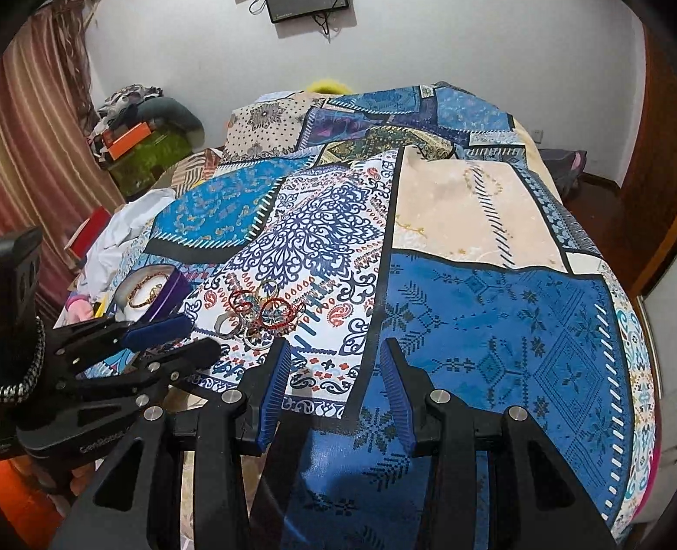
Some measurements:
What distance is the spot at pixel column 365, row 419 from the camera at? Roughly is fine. 10 centimeters
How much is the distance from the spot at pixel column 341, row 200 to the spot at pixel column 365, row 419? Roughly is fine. 19 centimeters
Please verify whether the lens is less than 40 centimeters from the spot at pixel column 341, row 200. yes
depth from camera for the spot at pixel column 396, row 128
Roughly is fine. 46 centimeters
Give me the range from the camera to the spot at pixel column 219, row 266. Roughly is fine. 28 centimeters
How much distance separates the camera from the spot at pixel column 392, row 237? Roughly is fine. 21 centimeters
